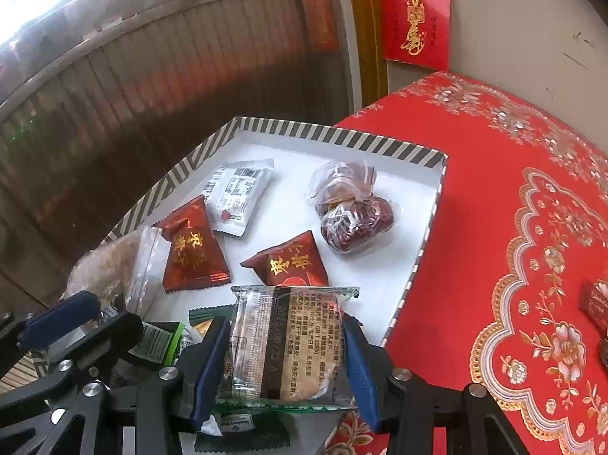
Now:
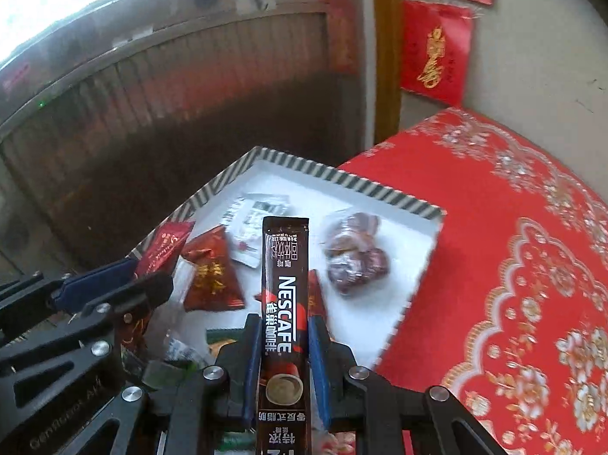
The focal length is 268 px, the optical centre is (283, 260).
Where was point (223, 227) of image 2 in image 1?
[202, 197]
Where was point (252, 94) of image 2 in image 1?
[230, 73]
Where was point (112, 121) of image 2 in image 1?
[88, 113]
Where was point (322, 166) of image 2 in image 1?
[307, 125]
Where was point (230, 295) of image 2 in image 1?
[214, 269]
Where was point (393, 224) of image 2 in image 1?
[390, 177]
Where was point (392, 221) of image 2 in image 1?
[389, 175]
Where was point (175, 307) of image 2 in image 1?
[154, 288]
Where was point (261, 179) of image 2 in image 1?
[244, 149]
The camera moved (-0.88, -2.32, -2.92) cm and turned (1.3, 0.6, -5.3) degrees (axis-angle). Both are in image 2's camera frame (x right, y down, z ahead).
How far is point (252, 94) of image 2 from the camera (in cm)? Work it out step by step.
In image 1: (230, 73)
Lens distortion: too large to triangulate
Estimated depth ≈ 39.7 cm
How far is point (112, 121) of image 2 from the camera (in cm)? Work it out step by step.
In image 1: (88, 113)
Lens distortion: too large to triangulate
Estimated depth ≈ 27.9 cm
